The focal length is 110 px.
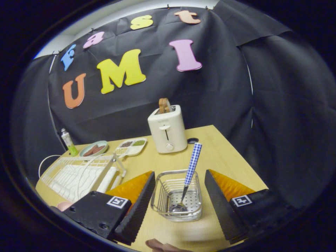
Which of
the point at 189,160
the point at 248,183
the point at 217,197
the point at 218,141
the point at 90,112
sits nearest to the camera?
the point at 217,197

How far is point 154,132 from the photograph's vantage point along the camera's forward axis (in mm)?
396

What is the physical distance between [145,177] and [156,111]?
0.375 m

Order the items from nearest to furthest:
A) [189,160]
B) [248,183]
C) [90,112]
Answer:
[248,183] → [189,160] → [90,112]

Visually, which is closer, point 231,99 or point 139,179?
point 139,179

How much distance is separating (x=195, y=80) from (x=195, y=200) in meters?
0.677

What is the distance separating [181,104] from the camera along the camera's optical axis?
67.8 cm

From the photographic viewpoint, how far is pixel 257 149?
24.14 inches

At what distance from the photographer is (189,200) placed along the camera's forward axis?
186 millimetres

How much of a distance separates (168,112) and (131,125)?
0.417m

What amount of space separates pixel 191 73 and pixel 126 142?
0.602 metres

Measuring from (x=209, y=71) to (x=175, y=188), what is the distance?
715 millimetres

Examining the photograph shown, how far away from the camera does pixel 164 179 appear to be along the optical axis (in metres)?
0.281

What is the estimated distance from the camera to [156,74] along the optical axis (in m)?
0.626

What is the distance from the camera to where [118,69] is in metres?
0.622

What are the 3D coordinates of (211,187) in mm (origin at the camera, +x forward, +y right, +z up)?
(109, 50, -85)

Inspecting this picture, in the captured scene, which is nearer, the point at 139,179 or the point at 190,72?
the point at 139,179

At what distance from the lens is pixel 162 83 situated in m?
0.644

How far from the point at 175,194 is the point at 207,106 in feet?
1.991

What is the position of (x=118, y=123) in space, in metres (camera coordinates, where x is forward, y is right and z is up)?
(0.738, -0.349, 0.023)

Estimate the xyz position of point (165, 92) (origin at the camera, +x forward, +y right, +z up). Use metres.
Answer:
(0.659, -0.015, 0.235)

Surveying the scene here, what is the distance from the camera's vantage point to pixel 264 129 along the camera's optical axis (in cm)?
53.4

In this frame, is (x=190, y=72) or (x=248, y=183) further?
(x=190, y=72)
